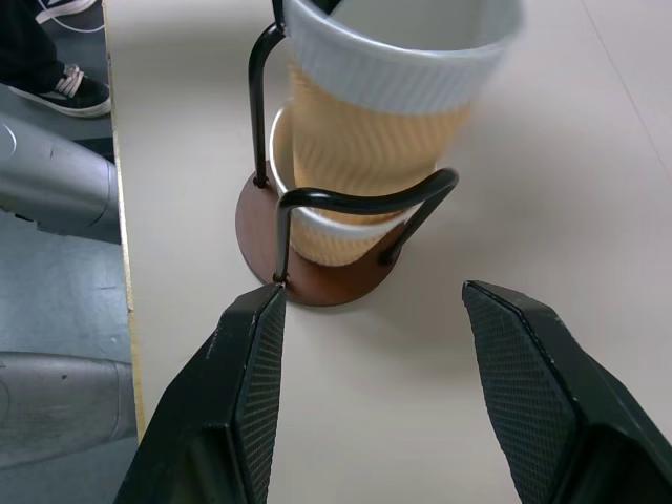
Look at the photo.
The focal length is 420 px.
distance from camera to the point at [201, 230] ... 0.252 metres
Euclidean the point at [139, 20]–the point at [249, 215] ... 0.169 metres
d(the point at [68, 322], the point at [530, 454]) ... 1.031 metres
the point at [68, 99] distance from lens ... 0.984 metres
the point at [341, 125] distance from viewpoint ... 0.130 metres
viewer distance to the point at [68, 322] ... 0.897 metres
the point at [249, 215] depth (from camera) ... 0.253 metres
deeper of the point at [530, 454] and the point at [139, 20] ... The point at [139, 20]
